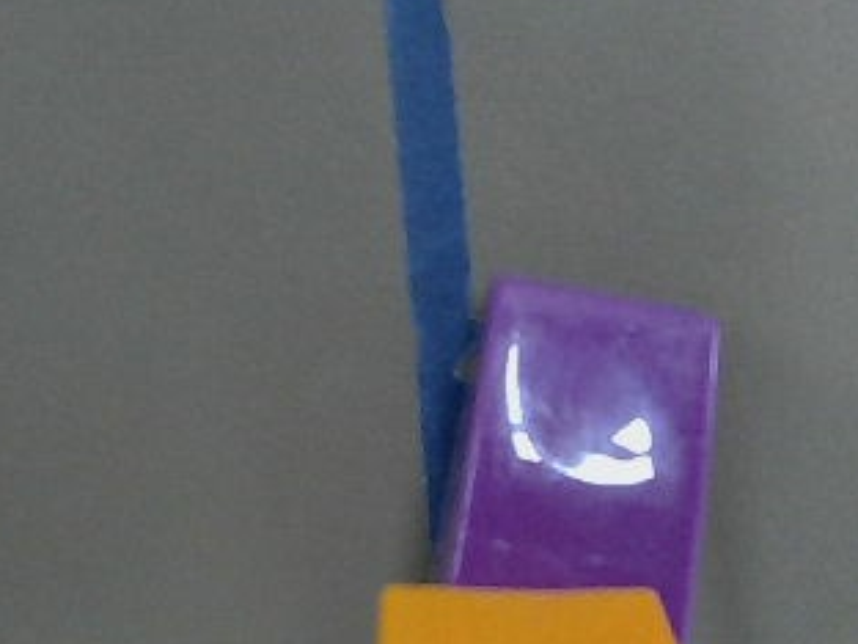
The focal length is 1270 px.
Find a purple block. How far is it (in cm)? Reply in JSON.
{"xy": [589, 425], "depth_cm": 17.4}
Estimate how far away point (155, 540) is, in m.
0.198
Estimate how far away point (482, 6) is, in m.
0.195
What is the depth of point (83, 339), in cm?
19.9
